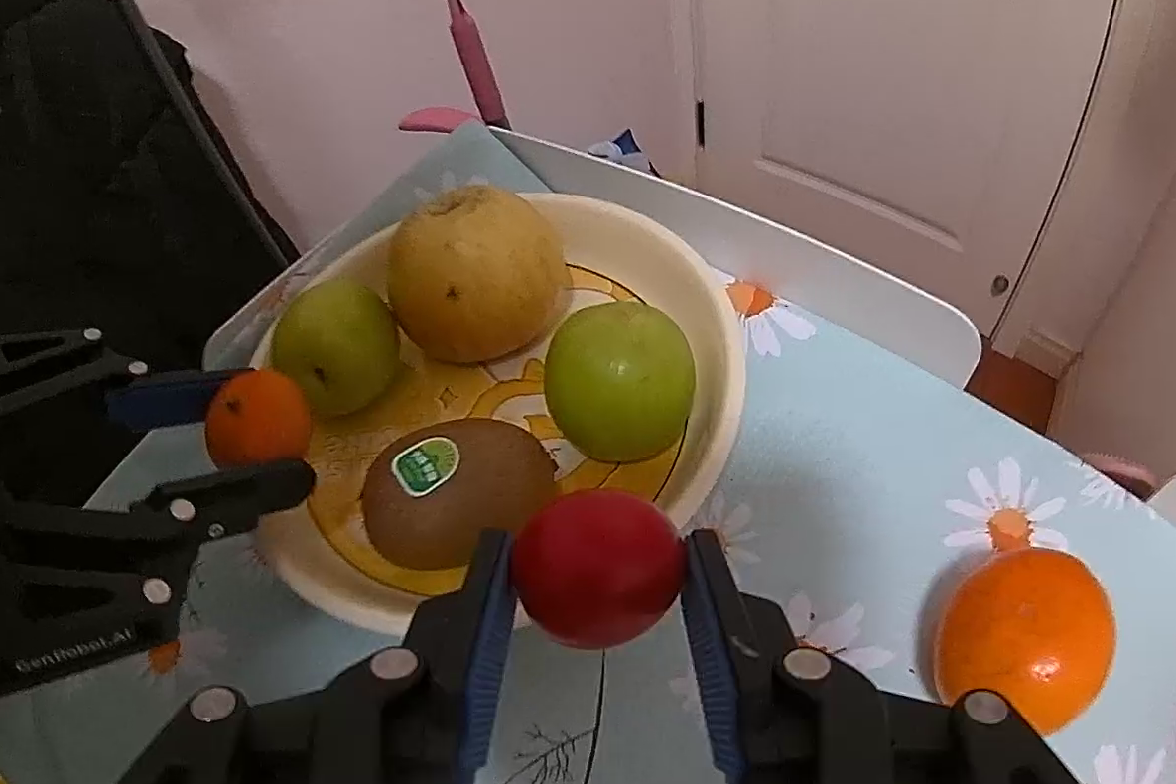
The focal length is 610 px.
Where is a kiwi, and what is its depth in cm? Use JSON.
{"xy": [457, 504], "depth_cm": 16.7}
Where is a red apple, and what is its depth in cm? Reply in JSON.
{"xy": [595, 568], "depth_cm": 10.6}
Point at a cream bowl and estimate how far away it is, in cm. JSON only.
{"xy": [716, 353], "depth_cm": 20.1}
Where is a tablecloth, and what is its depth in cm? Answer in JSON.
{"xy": [840, 433], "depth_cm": 21.1}
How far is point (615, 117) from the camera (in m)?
1.075
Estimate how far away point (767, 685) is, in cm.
7.4
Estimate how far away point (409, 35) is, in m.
0.666
